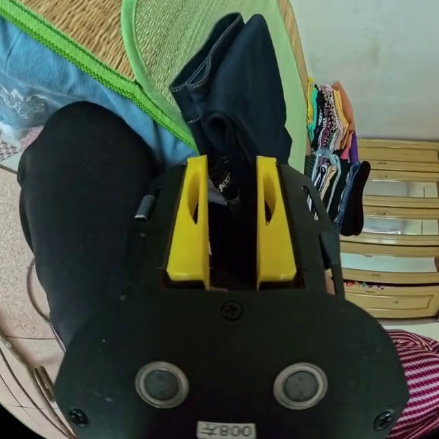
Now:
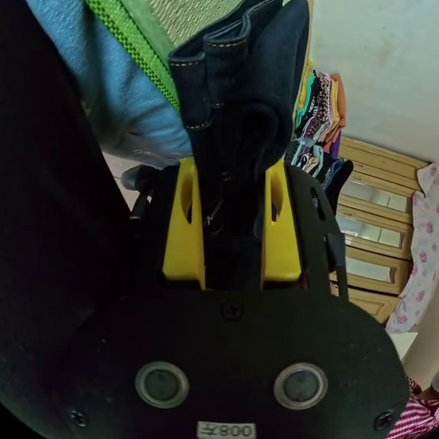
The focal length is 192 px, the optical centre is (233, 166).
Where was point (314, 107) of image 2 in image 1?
[322, 120]
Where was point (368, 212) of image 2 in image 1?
[403, 207]
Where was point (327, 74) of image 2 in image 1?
[328, 86]
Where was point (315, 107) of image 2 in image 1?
[323, 119]
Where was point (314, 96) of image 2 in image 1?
[321, 109]
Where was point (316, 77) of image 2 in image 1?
[318, 90]
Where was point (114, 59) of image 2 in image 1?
[165, 143]
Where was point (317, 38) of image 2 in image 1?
[310, 56]
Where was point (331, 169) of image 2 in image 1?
[350, 173]
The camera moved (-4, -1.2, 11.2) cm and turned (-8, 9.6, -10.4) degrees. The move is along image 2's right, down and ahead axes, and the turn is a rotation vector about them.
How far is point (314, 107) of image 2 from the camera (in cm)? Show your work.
In image 1: (322, 120)
Lens distortion: too large to triangulate
Estimated depth: about 101.3 cm
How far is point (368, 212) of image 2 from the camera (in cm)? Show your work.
In image 1: (403, 207)
Lens distortion: too large to triangulate
Estimated depth: about 146.6 cm
